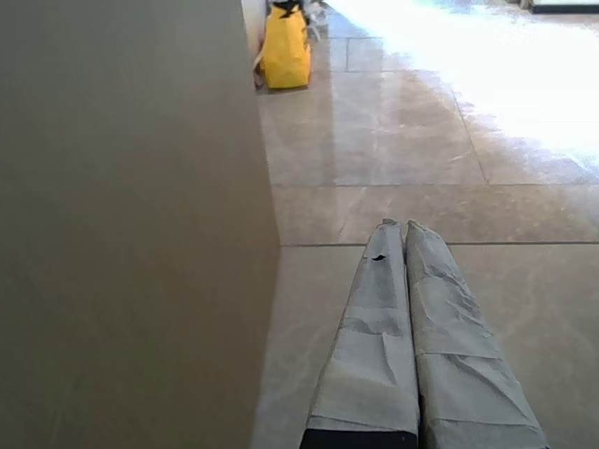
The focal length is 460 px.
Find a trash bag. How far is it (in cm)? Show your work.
Location: (285, 51)
Edges: (264, 44), (308, 44)
Span in pixels = 308 - 264 = 44 px
Real span ≈ 16.7 cm
Depth = focal length * real span / span in pixels = 460 * 16.7 / 44 = 174.6 cm
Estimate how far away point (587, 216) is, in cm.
119.9
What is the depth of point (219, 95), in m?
0.618
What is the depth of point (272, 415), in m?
0.797
